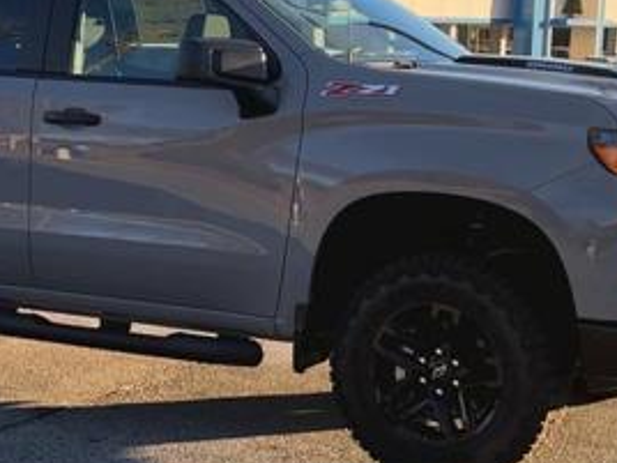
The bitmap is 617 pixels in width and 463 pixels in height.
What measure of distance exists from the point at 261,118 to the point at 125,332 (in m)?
1.18

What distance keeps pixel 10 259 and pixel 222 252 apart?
1.04m

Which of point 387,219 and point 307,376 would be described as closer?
point 387,219

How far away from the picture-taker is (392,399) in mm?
5409

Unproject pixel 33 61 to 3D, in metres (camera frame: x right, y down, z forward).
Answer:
(-1.19, -0.74, 5.94)

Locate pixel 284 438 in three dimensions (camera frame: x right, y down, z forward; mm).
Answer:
(-107, 897, 6048)

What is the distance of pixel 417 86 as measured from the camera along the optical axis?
5.24m

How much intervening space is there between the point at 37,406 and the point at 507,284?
239 cm

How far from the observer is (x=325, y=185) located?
5334mm

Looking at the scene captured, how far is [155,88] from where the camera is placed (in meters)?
5.64

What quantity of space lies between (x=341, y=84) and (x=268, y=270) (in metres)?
0.78

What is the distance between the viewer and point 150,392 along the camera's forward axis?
6.76m

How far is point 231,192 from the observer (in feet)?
18.0

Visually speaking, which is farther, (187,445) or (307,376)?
(307,376)

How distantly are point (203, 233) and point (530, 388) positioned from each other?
1.40 meters

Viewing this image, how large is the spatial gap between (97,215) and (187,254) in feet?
1.48

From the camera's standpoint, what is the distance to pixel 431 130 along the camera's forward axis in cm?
519

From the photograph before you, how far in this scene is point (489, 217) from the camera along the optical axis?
207 inches

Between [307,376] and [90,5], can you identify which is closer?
[90,5]

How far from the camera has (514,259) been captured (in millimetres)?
5462

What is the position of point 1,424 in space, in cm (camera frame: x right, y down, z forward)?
(-136, 86, 607)
